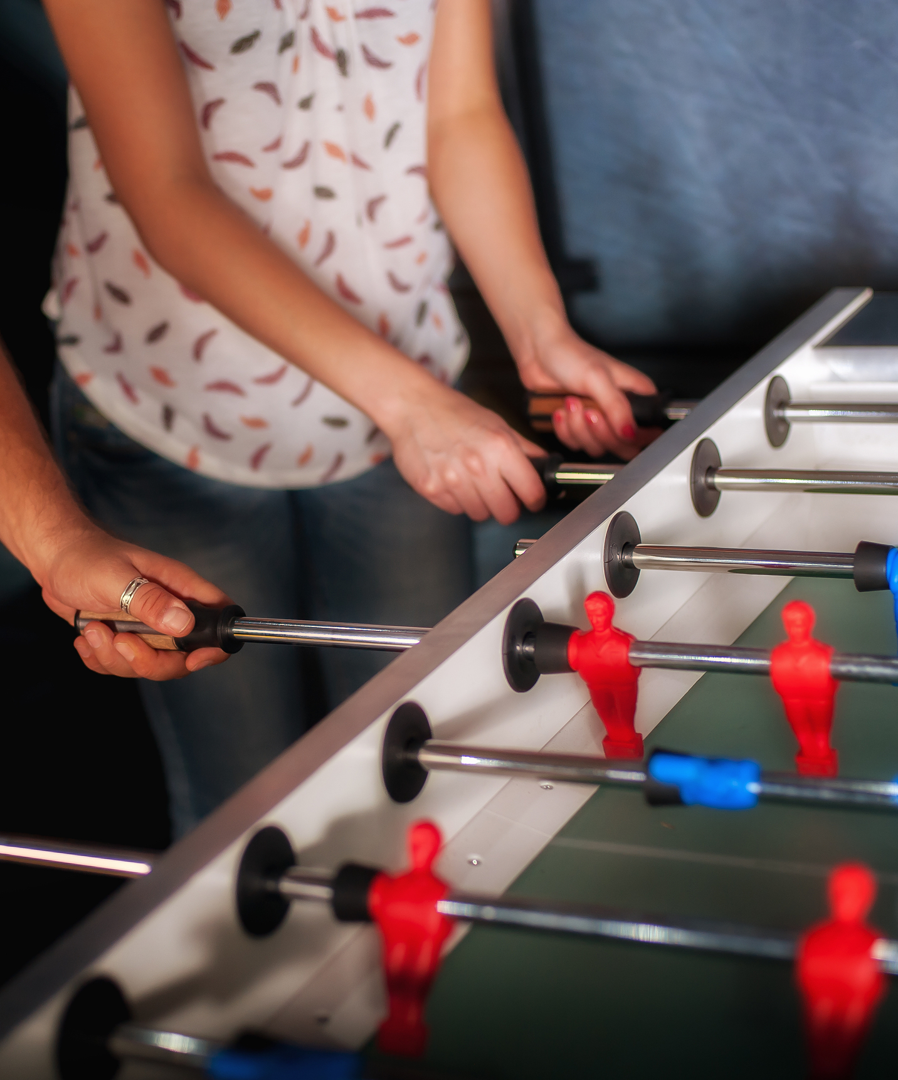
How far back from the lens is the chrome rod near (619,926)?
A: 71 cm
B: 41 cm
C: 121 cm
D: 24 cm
A
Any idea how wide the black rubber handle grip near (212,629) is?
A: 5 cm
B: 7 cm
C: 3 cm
C
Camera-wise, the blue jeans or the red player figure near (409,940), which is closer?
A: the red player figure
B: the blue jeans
A
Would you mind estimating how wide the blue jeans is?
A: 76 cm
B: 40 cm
B
